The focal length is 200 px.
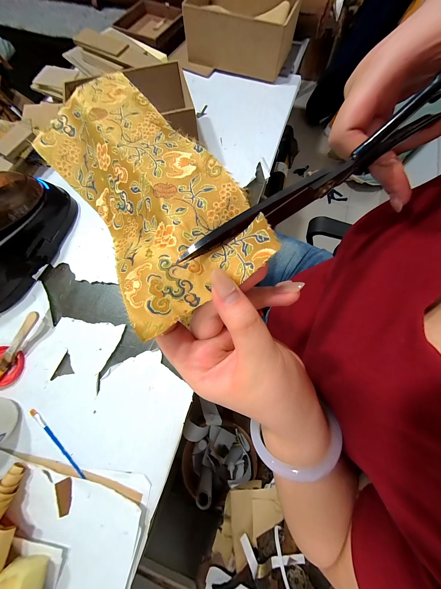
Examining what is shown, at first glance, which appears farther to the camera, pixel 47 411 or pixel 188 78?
pixel 188 78

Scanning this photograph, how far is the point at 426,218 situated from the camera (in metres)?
0.17

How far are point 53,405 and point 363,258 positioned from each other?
0.51 m

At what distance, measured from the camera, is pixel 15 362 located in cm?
35.4

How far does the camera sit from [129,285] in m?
0.13

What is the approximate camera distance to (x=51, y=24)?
27.64 inches

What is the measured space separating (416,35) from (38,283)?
58.3cm

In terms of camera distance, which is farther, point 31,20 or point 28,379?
point 31,20

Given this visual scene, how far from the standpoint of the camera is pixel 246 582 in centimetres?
49.1

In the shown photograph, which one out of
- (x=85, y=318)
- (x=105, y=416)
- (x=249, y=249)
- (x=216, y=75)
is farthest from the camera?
(x=216, y=75)

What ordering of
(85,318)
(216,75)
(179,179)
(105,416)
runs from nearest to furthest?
(179,179)
(105,416)
(85,318)
(216,75)

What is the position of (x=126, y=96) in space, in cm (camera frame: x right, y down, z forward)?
(-7.6, -15.9, 15.9)

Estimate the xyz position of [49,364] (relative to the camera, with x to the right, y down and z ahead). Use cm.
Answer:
(-31.1, 12.7, 35.9)

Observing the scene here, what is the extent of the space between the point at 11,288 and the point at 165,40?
78.2 centimetres

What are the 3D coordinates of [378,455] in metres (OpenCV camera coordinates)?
(0.119, 0.121, 0.149)

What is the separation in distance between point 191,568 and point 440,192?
93.7 cm

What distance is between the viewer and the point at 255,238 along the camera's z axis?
0.358 ft

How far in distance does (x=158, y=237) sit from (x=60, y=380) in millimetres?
378

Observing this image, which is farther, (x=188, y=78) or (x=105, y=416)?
(x=188, y=78)

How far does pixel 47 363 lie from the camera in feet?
1.18

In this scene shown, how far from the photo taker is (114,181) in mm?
153

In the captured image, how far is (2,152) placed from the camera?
432mm

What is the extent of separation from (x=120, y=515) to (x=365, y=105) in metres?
0.54
